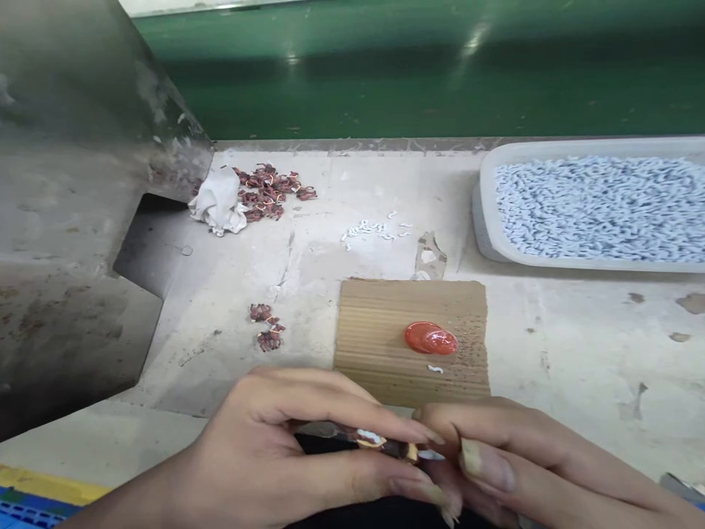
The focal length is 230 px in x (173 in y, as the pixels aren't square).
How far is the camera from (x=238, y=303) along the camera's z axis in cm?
23.4

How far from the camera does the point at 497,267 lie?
284 mm

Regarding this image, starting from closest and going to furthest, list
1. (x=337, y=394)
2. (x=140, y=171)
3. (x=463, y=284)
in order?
(x=337, y=394), (x=140, y=171), (x=463, y=284)

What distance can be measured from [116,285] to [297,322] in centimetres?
17.5

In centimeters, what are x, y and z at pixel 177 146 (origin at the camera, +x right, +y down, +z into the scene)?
(-18.2, -16.7, 21.0)

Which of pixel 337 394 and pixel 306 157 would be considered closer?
pixel 337 394

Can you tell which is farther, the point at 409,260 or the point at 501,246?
the point at 409,260

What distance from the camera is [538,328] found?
0.886ft

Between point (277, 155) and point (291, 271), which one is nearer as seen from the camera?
point (291, 271)

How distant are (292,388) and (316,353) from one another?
0.125 metres

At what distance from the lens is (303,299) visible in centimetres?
24.6

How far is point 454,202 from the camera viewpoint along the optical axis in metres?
0.302

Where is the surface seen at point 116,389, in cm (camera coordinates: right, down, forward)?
(-22.1, 16.0, 17.0)

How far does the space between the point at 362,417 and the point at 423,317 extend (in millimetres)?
162

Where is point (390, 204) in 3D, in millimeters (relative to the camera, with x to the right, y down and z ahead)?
(41, -92, 293)

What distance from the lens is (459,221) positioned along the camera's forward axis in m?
0.296

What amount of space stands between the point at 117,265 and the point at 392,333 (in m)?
0.346

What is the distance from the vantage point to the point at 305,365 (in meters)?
0.227

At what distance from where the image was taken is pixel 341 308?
0.804 feet

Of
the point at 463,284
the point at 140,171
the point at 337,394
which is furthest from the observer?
the point at 463,284

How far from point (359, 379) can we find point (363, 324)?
0.066 meters

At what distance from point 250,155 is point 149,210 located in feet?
0.552

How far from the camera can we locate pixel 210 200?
214 millimetres
